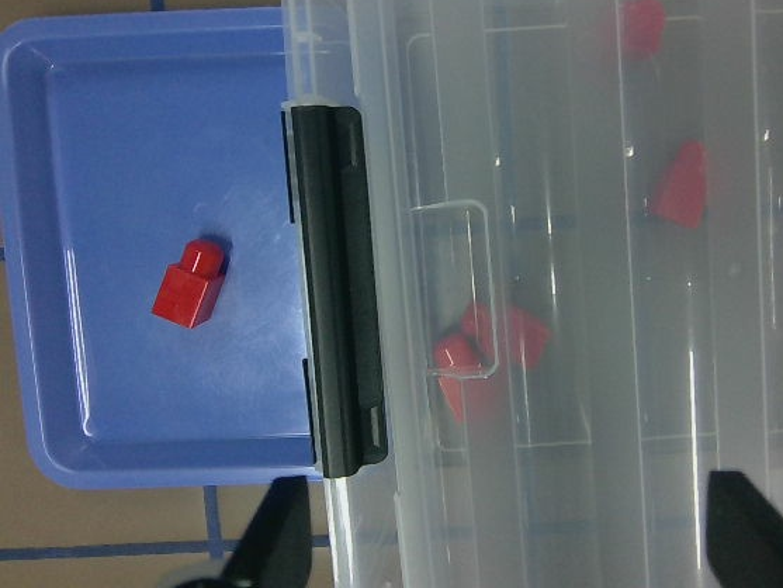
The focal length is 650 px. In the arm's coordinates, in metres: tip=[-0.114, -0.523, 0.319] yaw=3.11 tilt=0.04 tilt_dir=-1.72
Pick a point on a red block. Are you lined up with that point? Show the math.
Red block: pixel (191, 282)
Going straight down, the gripper lands at: (472, 299)
Error right in the picture ≈ -0.193 m
Error up in the picture ≈ 0.020 m
Picture right, in the arm's axes = (cos(yaw), sin(yaw)) = (cos(3.11), sin(3.11)) = (-1.000, 0.032)
Picture up, in the arm's axes = (-sin(yaw), cos(yaw)) = (-0.032, -1.000)
Move = error right × picture right + error up × picture up = -0.193 × (-1.000, 0.032) + 0.020 × (-0.032, -1.000) = (0.192, -0.026) m
Target = tip + move = (-0.114, -0.523) + (0.192, -0.026) = (0.078, -0.549) m
Length of the move = √(0.192² + (-0.026)²) = 0.194 m
Lined up (within 0.02 m)? 0.194 ≥ 0.02, so no
